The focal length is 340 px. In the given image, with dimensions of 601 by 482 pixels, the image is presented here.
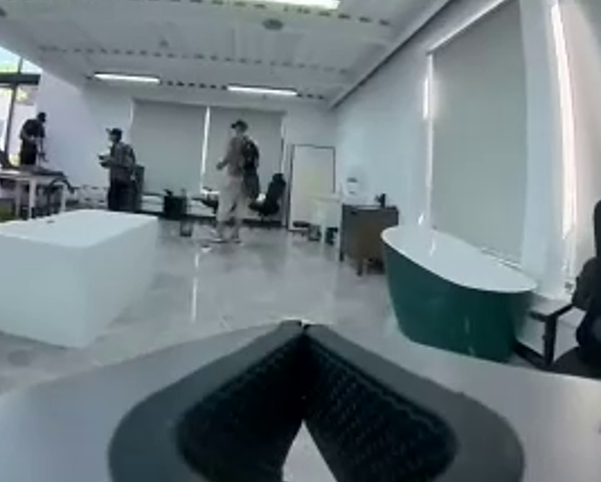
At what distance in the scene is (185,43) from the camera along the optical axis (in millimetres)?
3879

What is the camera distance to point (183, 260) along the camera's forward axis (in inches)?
153.02

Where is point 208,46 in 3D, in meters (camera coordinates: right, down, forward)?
(-1.259, -2.558, 3.915)

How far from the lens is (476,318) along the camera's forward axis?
174.6cm

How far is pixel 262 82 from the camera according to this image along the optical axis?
13.940ft

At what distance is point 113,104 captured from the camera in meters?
4.190

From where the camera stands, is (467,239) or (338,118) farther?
(338,118)

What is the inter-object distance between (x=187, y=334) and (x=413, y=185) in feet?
9.027

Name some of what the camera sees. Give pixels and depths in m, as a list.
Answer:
- green tub (471, 289): 1.709 m

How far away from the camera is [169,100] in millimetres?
4280

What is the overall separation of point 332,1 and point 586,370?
2991 mm

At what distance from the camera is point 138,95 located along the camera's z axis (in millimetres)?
4197

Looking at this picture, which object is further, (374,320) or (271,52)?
(271,52)

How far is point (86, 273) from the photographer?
1692 mm

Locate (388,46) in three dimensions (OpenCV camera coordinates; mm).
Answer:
(1084, -2305, 3538)

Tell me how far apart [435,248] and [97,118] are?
4.654 m

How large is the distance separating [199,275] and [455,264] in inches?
94.01
